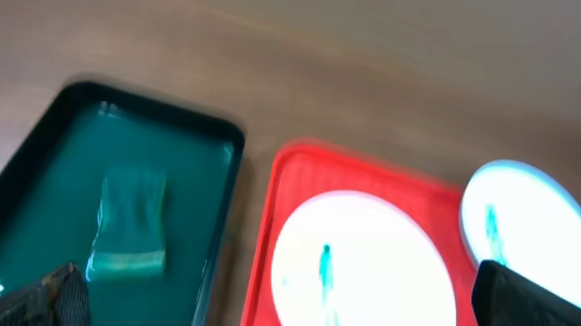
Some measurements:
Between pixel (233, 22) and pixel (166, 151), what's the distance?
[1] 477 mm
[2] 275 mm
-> [2]
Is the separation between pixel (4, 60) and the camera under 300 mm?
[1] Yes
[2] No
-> [2]
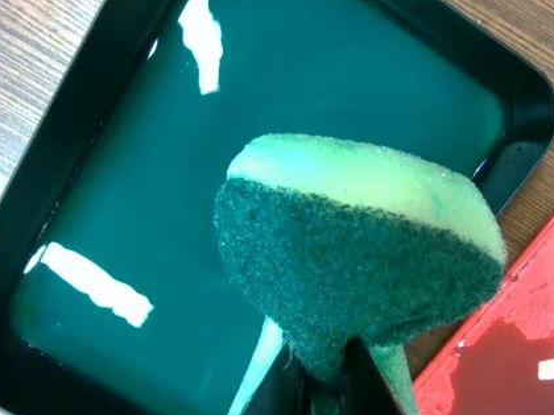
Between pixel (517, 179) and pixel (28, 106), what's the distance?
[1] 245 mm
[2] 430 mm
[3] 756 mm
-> [1]
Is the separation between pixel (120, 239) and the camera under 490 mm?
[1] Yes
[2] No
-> [1]
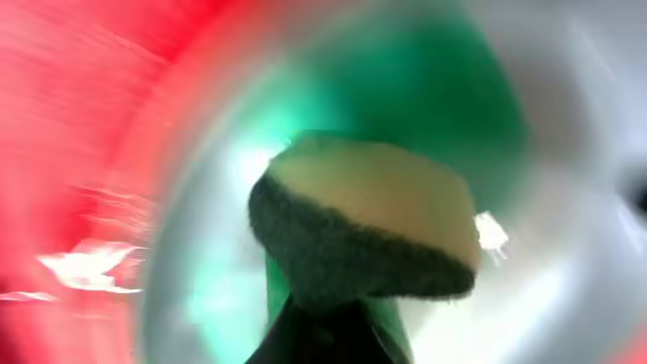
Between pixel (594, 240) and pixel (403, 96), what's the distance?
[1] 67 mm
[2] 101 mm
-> [2]
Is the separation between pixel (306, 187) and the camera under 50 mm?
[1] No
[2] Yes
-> [1]
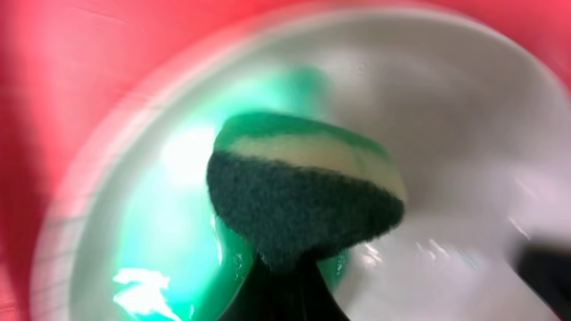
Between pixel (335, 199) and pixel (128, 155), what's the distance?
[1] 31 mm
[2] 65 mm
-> [2]
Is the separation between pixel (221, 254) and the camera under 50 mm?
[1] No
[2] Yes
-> [1]
